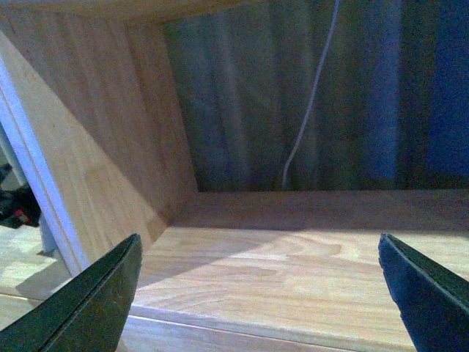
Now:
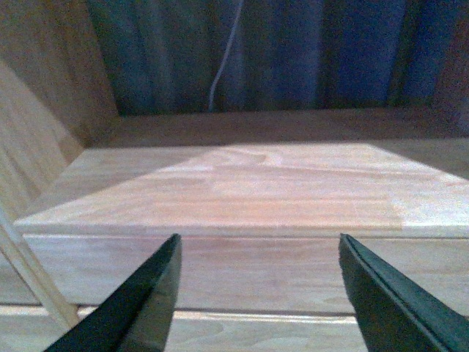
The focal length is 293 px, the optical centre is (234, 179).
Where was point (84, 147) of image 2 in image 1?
[167, 225]
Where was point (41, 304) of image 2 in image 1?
out of view
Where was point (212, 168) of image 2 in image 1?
[285, 257]
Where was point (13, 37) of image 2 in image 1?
[123, 142]
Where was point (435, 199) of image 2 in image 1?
out of view
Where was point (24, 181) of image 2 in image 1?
hidden
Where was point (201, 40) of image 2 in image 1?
[276, 122]
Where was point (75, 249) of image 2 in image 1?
[153, 332]
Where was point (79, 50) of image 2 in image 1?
[170, 141]
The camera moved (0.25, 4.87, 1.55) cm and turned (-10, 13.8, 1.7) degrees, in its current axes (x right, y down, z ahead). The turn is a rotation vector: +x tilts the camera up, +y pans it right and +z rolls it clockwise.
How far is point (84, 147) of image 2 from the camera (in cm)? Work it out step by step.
In image 1: (167, 225)
Lens distortion: small
With the camera's turn undone = (167, 225) rotated by (10, -13.8, -1.7) degrees = (89, 178)
Shift in y = 178 - 147 = 31 px
Pixels from centre = 178 - 179 = -1 px
Depth = (focal length * move down - pixels from centre * move ahead) / shift = (293 * 4.87 - (-1) * 1.55) / 31 = (1426.91 - (-1.55)) / 31 = 1428.46 / 31 = 46.1 cm
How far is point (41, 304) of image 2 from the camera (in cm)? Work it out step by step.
In image 1: out of view, so can't triangulate
Depth: about 41.7 cm
